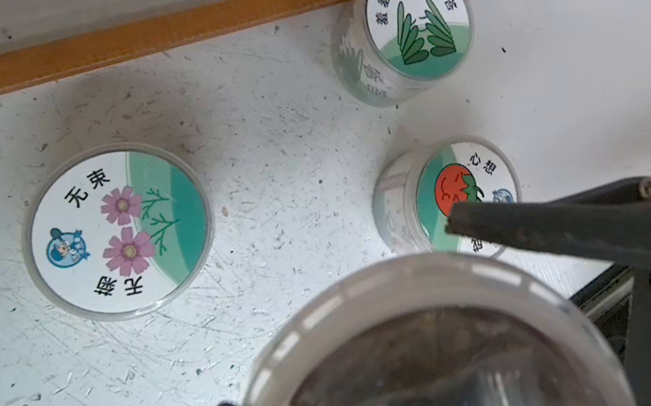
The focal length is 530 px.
Input: Is the point at (307, 294) less than 50 cm from the camera? Reply YES or NO.
Output: YES
Input: What's the distance from my viewpoint to the point at (114, 72)? A rough figure will do.
Output: 38 cm
Input: Check which of the point at (212, 126) and the point at (66, 284) is farther from the camera.
Output: the point at (212, 126)
